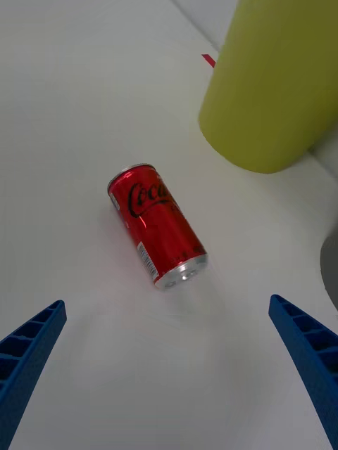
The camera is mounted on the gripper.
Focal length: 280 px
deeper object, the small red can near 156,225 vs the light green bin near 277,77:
light green bin
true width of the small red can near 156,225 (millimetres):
49
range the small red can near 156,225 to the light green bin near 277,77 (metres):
0.191
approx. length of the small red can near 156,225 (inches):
4.4
